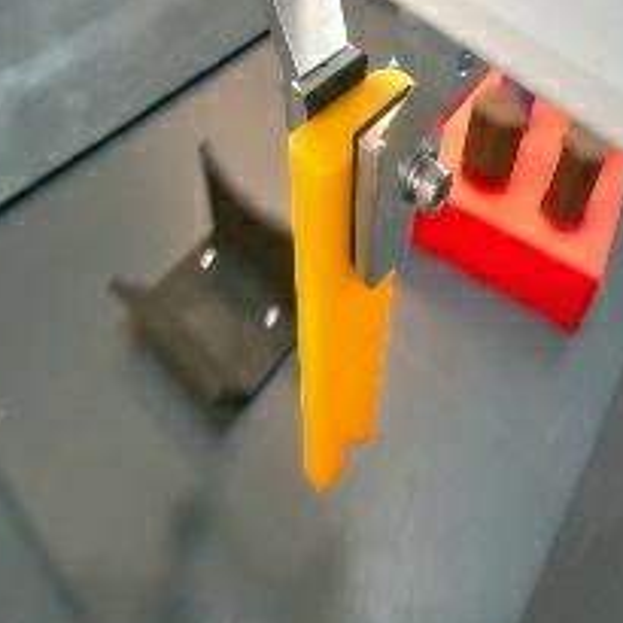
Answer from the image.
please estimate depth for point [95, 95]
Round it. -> About 51 cm
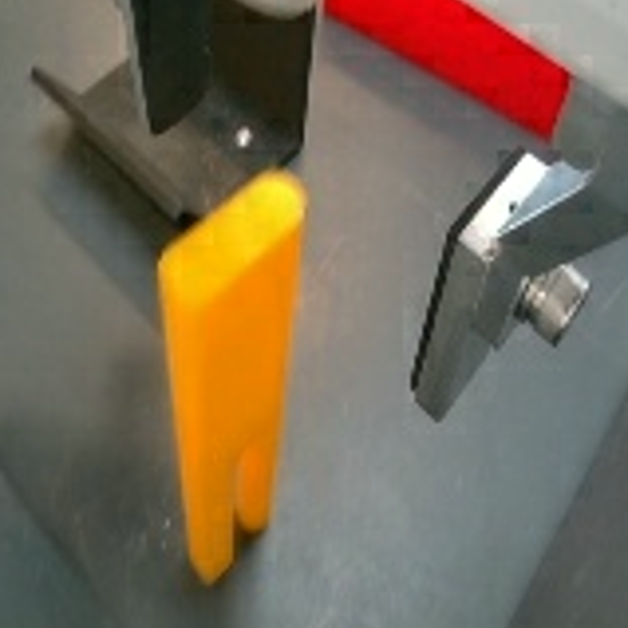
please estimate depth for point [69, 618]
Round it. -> About 23 cm
